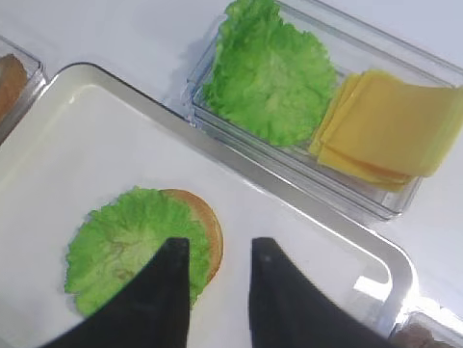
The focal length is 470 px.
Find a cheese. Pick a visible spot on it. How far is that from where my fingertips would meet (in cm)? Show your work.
Where the fingertips would meet: pixel (219, 272), depth ≈ 12.2 cm
Cheese: pixel (397, 127), depth ≈ 38.0 cm
Forward = object depth - fingertip depth = 38.0 - 12.2 = 25.8 cm
Right of the fingertips ≈ 14.2 cm
Down from the fingertips ≈ -6.4 cm
Total distance = √(forward² + right² + down²) = √(25.8² + 14.2² + (-6.4)²) = 30.1 cm
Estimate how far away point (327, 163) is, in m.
0.391
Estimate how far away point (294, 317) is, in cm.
7.8
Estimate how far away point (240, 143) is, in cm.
38.5
